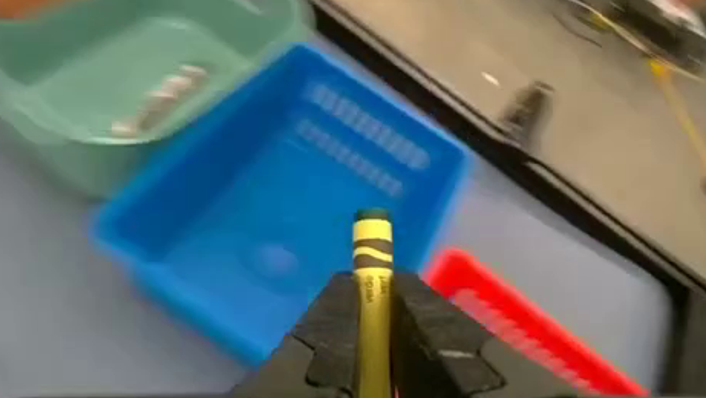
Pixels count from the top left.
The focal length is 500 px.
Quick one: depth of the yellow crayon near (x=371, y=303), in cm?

The distance from the camera to the yellow crayon near (x=371, y=303) is 9.6 cm.

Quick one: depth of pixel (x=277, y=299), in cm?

The distance from the camera to pixel (x=277, y=299) is 23.8 cm.

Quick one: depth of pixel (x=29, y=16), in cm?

The distance from the camera to pixel (x=29, y=16) is 23.0 cm.

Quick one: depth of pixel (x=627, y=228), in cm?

The distance from the camera to pixel (x=627, y=228) is 35.0 cm.

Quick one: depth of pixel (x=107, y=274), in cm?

The distance from the camera to pixel (x=107, y=274) is 21.6 cm.

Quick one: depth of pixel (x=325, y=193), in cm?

The distance from the camera to pixel (x=325, y=193) is 28.3 cm.

